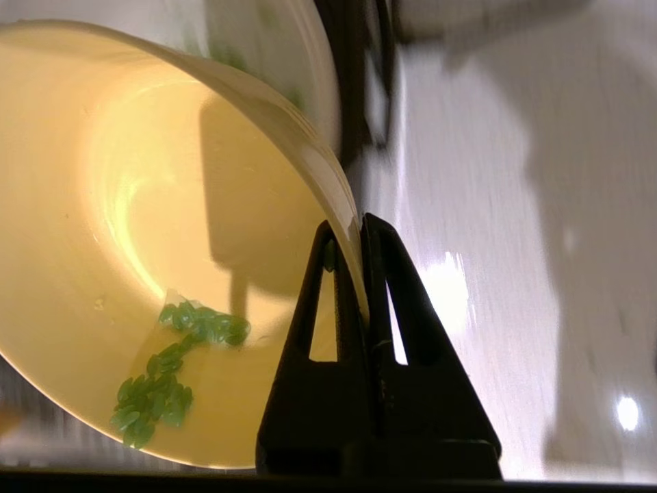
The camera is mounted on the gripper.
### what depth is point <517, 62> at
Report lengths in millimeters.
About 355 millimeters.

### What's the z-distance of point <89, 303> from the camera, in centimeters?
Roughly 17.8 centimeters from the viewpoint.

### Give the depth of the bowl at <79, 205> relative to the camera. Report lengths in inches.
6.8 inches or so.

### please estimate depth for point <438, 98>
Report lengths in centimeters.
Looks like 37.4 centimeters.

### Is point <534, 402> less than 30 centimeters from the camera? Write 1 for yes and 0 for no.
0

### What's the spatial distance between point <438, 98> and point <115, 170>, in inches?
They're about 11.3 inches apart.

